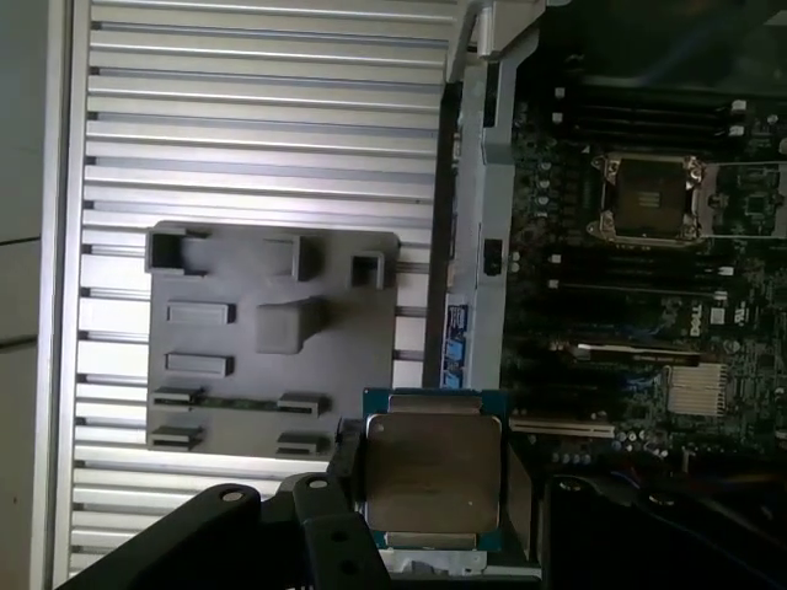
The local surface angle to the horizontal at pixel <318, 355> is 3°.
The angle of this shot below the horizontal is 87°.
